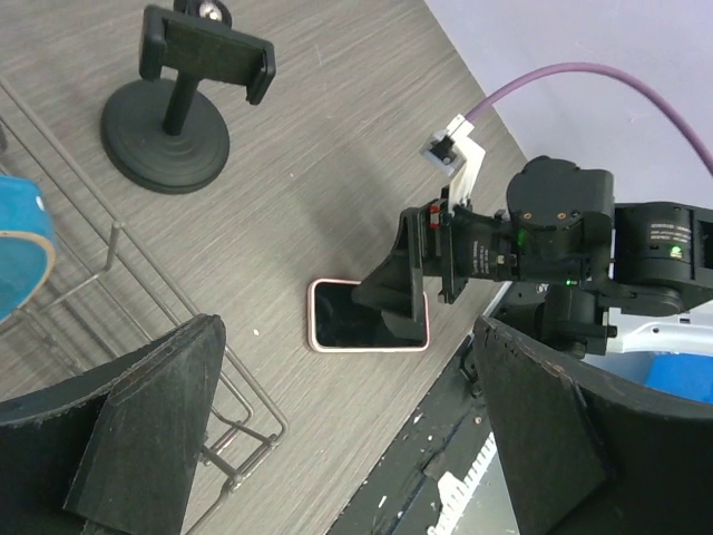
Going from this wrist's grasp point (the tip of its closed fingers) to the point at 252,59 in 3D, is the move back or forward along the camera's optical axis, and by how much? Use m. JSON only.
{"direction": "forward", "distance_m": 0.114}

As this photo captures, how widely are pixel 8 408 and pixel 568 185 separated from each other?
1.033ft

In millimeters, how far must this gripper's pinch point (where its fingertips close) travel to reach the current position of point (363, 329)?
326

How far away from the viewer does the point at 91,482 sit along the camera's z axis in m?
0.074

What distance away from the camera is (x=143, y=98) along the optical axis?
39.2cm

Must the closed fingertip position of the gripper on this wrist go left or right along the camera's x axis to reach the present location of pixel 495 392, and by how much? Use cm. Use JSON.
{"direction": "right", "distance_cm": 4.4}

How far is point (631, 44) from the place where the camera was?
0.566 metres

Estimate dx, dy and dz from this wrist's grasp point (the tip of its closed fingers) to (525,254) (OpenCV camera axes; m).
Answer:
(0.140, -0.031, 0.208)

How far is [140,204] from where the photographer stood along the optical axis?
1.278 feet

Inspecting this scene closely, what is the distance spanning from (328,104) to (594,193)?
333 millimetres

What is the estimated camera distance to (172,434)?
107 mm

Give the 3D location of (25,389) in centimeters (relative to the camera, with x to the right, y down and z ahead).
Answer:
(-24.8, 8.9, 32.2)

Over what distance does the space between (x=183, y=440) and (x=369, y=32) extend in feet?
1.937

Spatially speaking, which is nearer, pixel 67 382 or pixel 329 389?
pixel 67 382

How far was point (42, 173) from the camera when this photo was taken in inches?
13.99

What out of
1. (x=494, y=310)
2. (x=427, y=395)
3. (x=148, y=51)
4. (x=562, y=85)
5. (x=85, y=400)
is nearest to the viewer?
(x=85, y=400)

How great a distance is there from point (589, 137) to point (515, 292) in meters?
0.283

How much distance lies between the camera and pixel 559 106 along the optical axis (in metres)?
0.673

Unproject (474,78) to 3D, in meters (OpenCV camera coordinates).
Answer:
(0.181, -0.297, 0.675)

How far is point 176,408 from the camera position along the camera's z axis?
10.9cm

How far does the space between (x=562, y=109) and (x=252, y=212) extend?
52.0cm

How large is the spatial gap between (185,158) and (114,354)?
7.18 inches

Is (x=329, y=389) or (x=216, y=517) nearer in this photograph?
(x=216, y=517)

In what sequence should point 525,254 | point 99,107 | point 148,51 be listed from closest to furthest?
1. point 148,51
2. point 525,254
3. point 99,107

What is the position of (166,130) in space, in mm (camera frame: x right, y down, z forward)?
(-171, -125, 390)

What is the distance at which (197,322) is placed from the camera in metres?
0.133

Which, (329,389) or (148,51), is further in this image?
(329,389)
